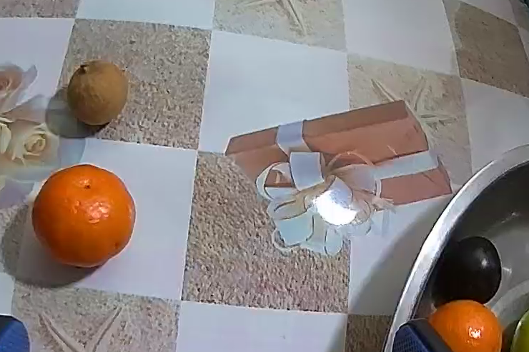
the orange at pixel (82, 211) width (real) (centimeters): 3.5
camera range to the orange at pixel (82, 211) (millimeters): 142
